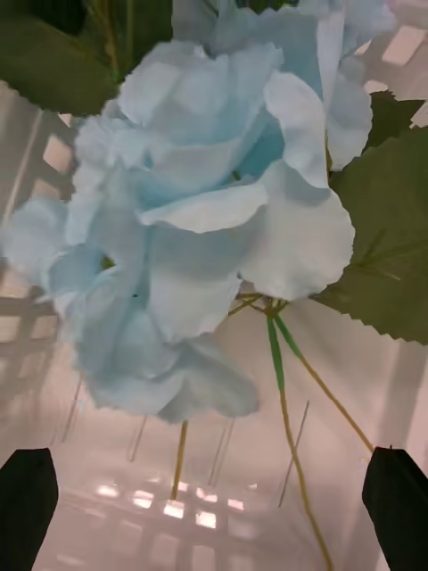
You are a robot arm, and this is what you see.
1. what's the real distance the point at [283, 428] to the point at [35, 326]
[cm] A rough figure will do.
18 centimetres.
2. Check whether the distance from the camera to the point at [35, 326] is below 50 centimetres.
Yes.
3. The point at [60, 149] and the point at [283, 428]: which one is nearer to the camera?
The point at [60, 149].
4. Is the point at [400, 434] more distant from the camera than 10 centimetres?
Yes.
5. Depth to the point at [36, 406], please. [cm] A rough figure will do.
25 centimetres.
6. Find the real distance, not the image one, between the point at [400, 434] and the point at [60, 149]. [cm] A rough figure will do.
27 centimetres.
